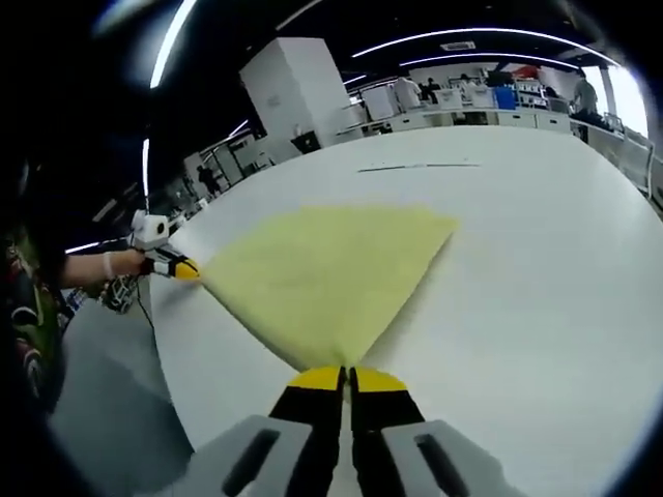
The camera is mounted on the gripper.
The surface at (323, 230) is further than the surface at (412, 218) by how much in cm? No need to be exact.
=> 5 centimetres
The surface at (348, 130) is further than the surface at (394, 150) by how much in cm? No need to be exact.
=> 173 centimetres
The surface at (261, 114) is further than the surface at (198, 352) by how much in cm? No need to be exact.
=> 241 centimetres
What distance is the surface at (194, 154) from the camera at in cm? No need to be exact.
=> 446 centimetres
